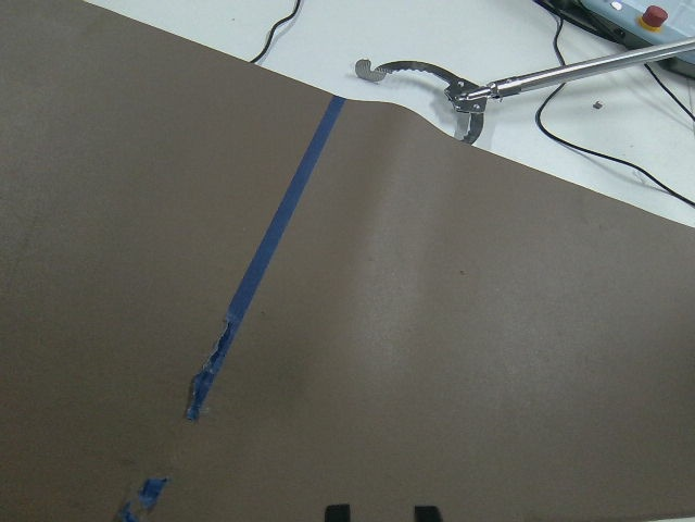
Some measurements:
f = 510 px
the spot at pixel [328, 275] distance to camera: 305mm
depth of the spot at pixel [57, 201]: 295mm
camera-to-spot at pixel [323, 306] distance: 294mm
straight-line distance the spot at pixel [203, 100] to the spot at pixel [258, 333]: 181mm
